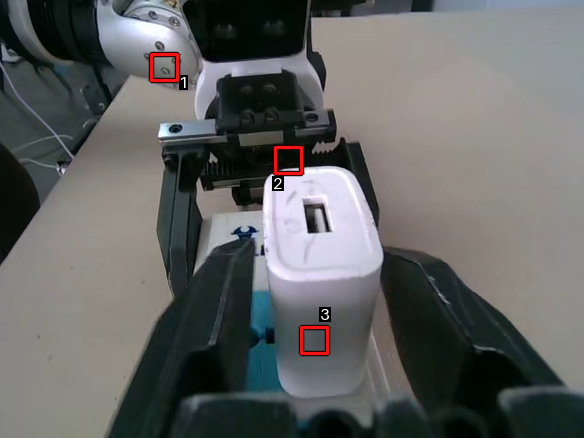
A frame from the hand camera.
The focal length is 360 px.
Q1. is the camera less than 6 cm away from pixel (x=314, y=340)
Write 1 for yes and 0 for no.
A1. 0

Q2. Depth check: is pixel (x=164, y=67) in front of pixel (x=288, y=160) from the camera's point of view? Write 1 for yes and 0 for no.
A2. 0

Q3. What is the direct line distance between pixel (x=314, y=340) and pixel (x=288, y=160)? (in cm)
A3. ~10.2 cm

